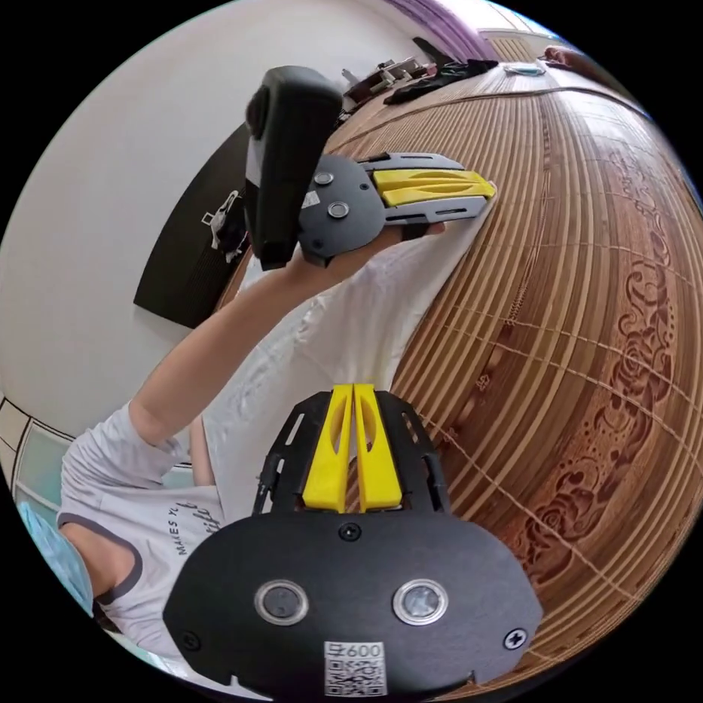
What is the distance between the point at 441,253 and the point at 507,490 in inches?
8.85

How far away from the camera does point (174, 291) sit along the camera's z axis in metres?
1.340

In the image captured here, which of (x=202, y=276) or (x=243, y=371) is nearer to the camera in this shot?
(x=243, y=371)

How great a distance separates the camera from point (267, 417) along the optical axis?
375mm

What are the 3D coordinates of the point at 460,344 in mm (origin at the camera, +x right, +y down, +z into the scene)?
(100, -7, 180)

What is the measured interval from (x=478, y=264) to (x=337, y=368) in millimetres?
199

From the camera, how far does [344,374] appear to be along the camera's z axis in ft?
0.812

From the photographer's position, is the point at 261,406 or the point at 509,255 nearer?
the point at 509,255

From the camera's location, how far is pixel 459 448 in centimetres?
14.8

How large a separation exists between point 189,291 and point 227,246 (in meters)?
0.728

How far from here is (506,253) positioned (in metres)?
0.161

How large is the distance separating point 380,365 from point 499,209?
226 mm

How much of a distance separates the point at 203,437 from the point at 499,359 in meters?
0.941

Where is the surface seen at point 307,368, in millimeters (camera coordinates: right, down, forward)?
(-68, 26, 319)

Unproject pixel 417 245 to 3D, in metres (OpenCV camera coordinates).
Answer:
(0.078, -0.126, 0.227)

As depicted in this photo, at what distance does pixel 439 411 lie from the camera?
6.99 inches

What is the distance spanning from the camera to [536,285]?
0.431ft

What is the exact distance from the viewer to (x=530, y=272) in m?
0.138

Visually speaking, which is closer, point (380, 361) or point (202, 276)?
point (380, 361)

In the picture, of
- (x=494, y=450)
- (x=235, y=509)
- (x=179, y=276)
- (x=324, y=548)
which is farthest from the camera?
(x=179, y=276)

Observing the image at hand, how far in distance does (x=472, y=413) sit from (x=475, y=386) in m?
0.022

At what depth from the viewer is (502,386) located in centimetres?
13.7

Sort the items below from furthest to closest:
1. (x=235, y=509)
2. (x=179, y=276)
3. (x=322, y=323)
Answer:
(x=179, y=276) → (x=235, y=509) → (x=322, y=323)
